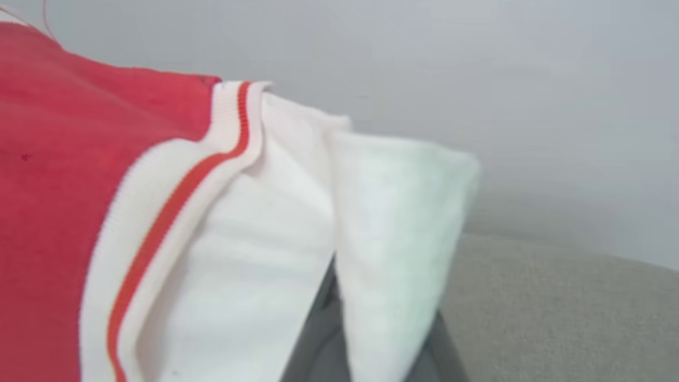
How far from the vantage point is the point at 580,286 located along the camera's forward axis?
350mm

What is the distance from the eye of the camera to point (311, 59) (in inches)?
18.81

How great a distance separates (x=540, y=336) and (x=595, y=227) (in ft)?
1.008

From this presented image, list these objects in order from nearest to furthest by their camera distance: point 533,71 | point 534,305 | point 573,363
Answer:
point 573,363 → point 534,305 → point 533,71

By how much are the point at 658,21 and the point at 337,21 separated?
285 mm

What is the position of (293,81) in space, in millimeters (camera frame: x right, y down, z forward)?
(-48, -118, 502)

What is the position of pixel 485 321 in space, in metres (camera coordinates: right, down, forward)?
(0.108, 0.096, 0.324)

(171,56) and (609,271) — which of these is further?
(171,56)

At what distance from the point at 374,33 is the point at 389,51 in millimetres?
23

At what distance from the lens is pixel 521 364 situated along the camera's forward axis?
11.79 inches

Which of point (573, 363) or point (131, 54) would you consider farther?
point (131, 54)

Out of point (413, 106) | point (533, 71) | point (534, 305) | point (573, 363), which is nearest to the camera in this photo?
point (573, 363)

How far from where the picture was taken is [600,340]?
313mm

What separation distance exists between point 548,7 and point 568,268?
0.744ft

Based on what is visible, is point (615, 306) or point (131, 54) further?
point (131, 54)

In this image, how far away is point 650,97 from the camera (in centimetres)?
42.2

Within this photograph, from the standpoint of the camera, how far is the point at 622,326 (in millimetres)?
322

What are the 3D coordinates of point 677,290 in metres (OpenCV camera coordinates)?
(0.282, 0.082, 0.353)

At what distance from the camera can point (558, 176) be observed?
514mm

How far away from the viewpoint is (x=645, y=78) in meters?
0.412

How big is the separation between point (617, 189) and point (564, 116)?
12.8cm

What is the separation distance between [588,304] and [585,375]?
0.064 metres

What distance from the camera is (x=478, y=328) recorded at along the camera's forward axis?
32.1 cm
